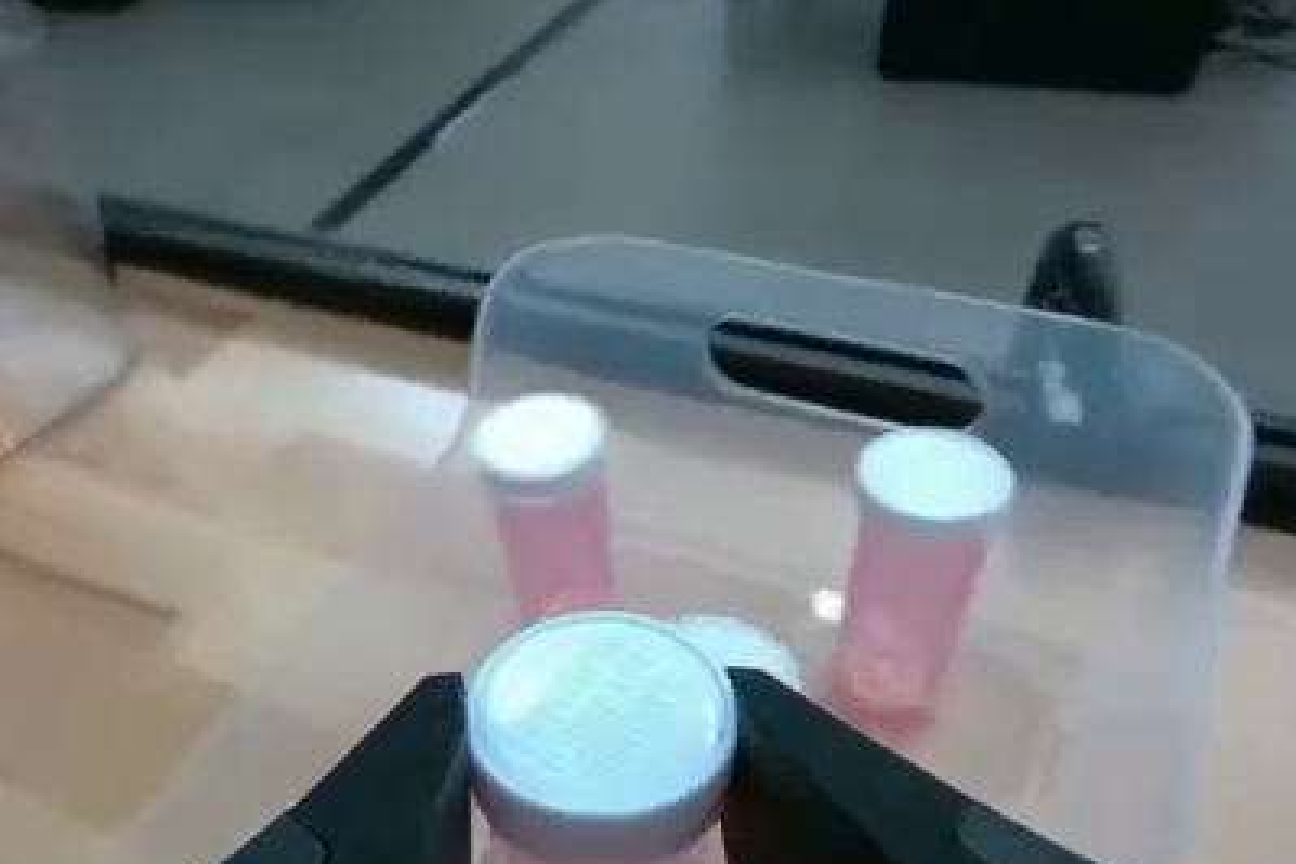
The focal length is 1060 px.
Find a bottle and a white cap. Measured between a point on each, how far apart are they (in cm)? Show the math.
Bottle: pixel (537, 440), depth ≈ 20.9 cm
White cap: pixel (602, 703), depth ≈ 9.8 cm
Gap in the image plane ≈ 3.6 cm
Depth gap = 20.9 − 9.8 = 11.1 cm
Total distance = √(gap in the image plane² + depth gap²) = √(3.6² + 11.1²) = 11.7 cm
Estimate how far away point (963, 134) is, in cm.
203.9
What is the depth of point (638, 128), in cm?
225.6
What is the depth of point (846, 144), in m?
2.076
